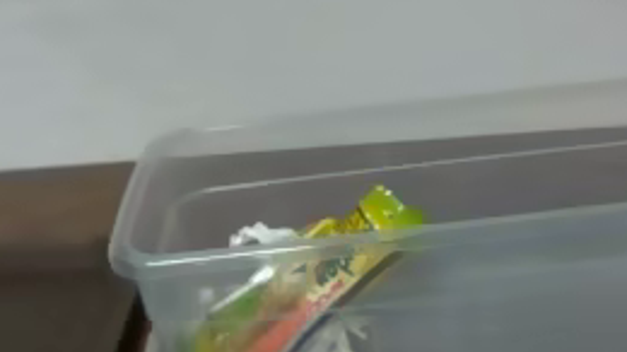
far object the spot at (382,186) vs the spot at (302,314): The spot at (382,186).
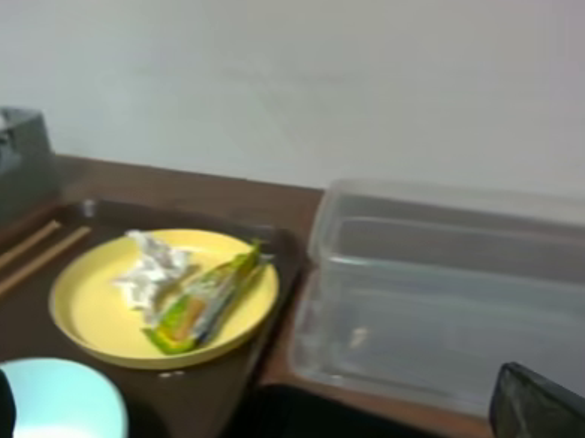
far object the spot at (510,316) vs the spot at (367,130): The spot at (367,130).
